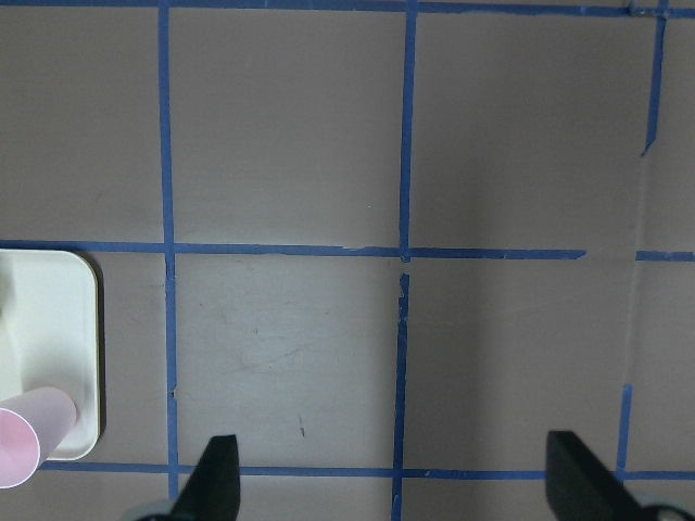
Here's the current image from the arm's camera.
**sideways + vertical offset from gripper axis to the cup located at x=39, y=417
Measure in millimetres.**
The gripper should go 304 mm left and 121 mm down.

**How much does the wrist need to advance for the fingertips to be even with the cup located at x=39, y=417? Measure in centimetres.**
Looks like 29.2 cm.

